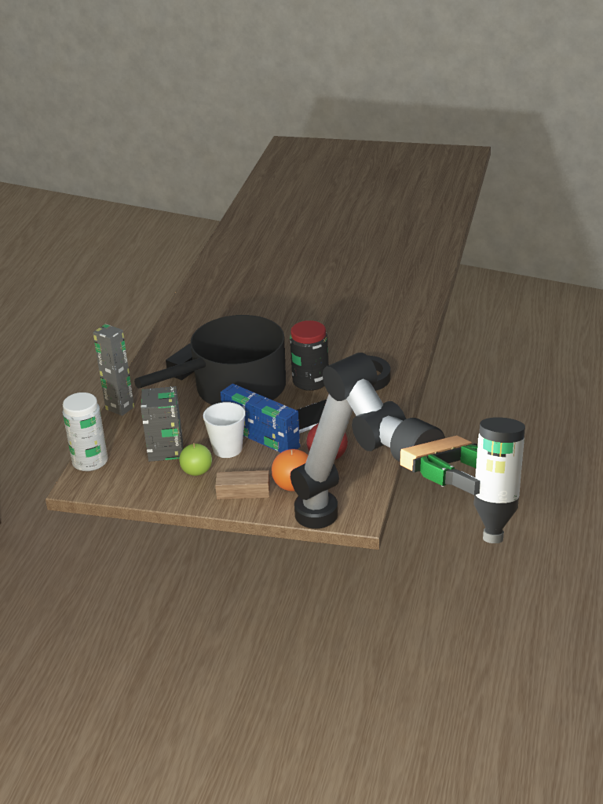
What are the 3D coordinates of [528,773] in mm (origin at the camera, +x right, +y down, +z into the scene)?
(525, 861, 2972)

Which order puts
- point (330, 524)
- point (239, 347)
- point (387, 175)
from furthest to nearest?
1. point (387, 175)
2. point (239, 347)
3. point (330, 524)

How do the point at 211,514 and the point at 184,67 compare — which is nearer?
the point at 211,514

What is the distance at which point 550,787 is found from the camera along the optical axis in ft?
9.632

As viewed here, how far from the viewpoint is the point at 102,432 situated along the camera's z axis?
99.52 inches

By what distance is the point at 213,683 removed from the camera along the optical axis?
3.250 m

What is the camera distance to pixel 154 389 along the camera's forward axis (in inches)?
100.27

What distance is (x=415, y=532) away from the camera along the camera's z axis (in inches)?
145.31

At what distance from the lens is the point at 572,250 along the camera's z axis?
4.743 meters

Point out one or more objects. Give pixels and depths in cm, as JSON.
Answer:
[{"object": "box", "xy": [114, 369], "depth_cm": 263.8}]

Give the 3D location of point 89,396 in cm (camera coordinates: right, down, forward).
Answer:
(-41.5, -1.0, 250.3)

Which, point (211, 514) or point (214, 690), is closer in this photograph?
point (211, 514)

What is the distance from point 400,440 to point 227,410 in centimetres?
66.4

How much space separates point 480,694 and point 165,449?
1138 mm

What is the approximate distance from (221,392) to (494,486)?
88.9 centimetres

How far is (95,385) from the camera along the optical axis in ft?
14.462

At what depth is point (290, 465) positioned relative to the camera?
242.2cm

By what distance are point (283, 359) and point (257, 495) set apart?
38.4 centimetres
